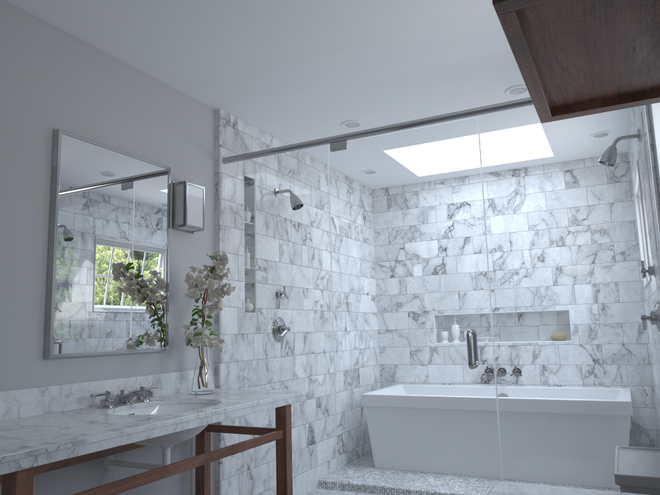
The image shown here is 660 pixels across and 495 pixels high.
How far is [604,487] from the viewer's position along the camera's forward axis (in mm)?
5072

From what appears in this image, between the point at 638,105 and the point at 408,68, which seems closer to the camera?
the point at 638,105

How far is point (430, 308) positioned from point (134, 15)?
522cm

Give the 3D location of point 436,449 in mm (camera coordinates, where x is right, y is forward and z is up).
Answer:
(1028, 5506, -1947)

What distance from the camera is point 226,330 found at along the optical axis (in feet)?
20.2

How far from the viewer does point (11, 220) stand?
2269 mm

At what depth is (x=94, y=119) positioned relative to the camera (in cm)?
269

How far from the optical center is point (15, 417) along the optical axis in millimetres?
2190

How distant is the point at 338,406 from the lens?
6.16 meters

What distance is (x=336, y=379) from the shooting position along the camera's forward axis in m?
6.28

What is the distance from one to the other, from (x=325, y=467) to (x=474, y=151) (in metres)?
4.50

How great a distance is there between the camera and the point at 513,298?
6.64 m

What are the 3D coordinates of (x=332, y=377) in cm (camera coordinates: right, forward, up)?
(3, 626, -142)

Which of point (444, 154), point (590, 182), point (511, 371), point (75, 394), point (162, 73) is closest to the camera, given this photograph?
point (75, 394)

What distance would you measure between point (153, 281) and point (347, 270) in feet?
14.5

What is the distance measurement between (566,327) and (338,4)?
16.9 feet

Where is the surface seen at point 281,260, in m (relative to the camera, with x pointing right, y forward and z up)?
(-0.57, 6.76, -0.15)

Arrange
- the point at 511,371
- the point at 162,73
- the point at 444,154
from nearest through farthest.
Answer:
the point at 162,73 < the point at 511,371 < the point at 444,154

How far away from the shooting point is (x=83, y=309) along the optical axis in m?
2.50

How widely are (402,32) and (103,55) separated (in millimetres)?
1442

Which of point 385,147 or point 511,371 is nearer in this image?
point 511,371

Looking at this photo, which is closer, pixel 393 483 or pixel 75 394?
pixel 75 394

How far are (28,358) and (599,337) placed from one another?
5749 mm
